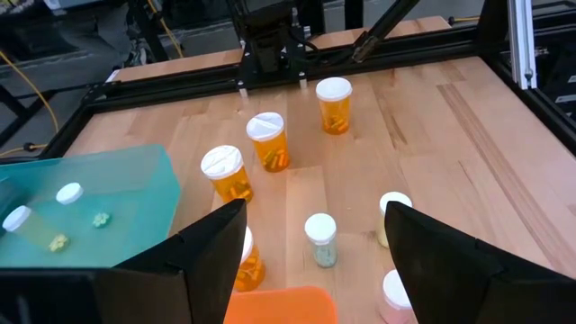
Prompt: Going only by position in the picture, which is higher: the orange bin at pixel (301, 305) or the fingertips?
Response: In the picture, the fingertips appear higher than the orange bin at pixel (301, 305).

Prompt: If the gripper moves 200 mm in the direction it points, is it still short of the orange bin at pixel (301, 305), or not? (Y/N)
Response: N.

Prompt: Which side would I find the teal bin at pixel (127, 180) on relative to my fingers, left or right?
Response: Pretty sure it's left.

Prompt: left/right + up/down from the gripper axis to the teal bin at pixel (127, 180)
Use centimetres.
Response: The alignment correction needed for the teal bin at pixel (127, 180) in the gripper's own frame is 23.2 cm to the left and 9.8 cm down.

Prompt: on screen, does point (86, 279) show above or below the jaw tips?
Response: In the photo, point (86, 279) is below the jaw tips.

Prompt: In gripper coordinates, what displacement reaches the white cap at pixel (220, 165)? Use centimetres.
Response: It's 8.6 cm to the left, 5.2 cm down and 20.0 cm forward in the gripper's frame.

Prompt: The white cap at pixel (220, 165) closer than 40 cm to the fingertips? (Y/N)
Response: Y.

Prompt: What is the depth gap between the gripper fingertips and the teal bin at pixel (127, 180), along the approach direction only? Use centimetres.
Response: Approximately 26.3 cm.

